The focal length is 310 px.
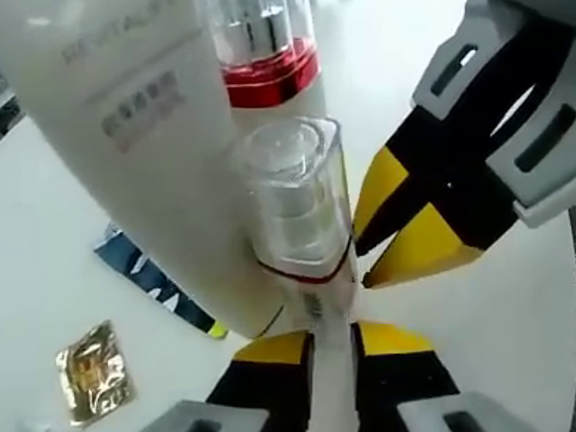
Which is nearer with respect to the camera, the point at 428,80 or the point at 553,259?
the point at 428,80

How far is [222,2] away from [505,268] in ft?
0.660

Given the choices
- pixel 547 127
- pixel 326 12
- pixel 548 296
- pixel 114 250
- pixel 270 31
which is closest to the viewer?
pixel 547 127

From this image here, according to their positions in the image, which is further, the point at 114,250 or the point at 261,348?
the point at 114,250

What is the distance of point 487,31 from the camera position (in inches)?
3.31

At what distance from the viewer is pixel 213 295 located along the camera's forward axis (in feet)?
0.346

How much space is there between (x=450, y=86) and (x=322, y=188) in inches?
2.71

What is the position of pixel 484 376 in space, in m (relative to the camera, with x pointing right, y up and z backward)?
(0.097, -0.088, -0.123)

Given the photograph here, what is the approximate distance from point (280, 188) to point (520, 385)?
15.9cm

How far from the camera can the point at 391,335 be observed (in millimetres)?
95

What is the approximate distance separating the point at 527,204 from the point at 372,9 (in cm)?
72.9

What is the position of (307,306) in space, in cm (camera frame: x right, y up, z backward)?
(0.6, -3.3, -11.1)

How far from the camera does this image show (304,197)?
0.076 meters

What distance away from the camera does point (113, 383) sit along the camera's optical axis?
158mm

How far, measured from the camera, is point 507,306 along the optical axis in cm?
14.3

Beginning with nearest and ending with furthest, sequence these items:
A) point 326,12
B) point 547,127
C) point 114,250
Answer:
point 547,127
point 114,250
point 326,12

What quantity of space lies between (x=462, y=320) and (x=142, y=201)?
6.43 inches

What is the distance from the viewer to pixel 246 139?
82 mm

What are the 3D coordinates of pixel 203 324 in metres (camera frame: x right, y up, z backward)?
(-0.053, -0.067, -0.179)

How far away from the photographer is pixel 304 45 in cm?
10.2

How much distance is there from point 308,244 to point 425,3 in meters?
0.839

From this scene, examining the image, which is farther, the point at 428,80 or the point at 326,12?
the point at 326,12

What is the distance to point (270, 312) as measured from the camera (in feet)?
0.431
